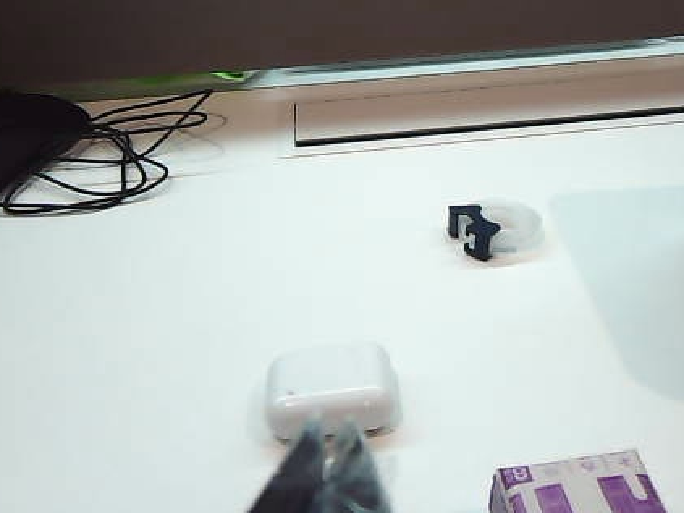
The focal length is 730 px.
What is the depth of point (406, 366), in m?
0.354
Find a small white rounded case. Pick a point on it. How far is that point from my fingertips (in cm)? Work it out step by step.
Where the fingertips would meet: pixel (331, 450), depth ≈ 9.5 cm
Small white rounded case: pixel (332, 390), depth ≈ 31.7 cm
Ahead = object depth - fingertip depth = 31.7 - 9.5 = 22.2 cm
Right of the fingertips ≈ -2.1 cm
Down from the fingertips ≈ 6.4 cm
Distance = √(ahead² + right² + down²) = √(22.2² + (-2.1)² + 6.4²) = 23.2 cm
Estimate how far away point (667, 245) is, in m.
0.440
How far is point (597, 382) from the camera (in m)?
0.340
